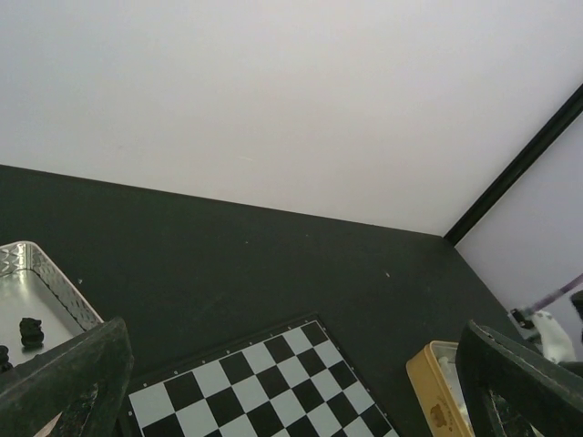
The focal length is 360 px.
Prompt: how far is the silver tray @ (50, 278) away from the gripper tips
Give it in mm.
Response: 380

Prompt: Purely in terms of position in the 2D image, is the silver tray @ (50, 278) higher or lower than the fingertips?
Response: higher

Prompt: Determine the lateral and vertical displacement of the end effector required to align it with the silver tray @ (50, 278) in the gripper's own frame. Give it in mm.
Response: left: 260, down: 144

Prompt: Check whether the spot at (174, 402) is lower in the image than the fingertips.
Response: yes

